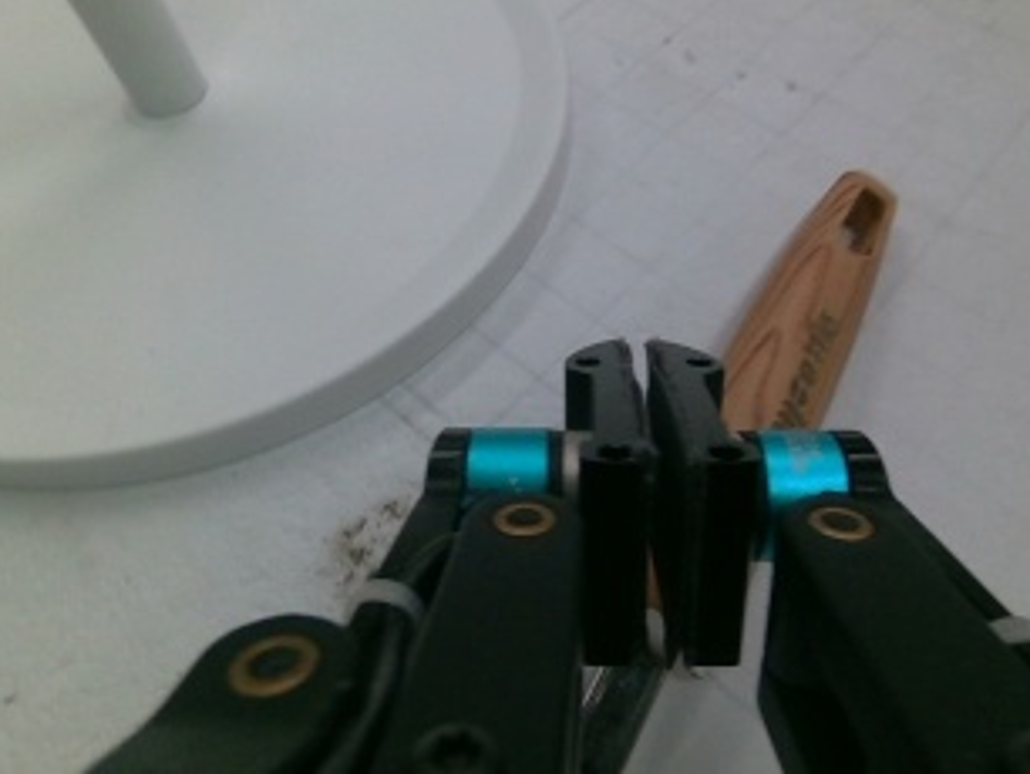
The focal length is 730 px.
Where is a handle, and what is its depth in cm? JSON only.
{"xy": [819, 304], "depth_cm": 14.6}
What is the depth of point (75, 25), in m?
0.205
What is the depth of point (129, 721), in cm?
12.6
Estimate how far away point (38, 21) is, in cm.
20.5
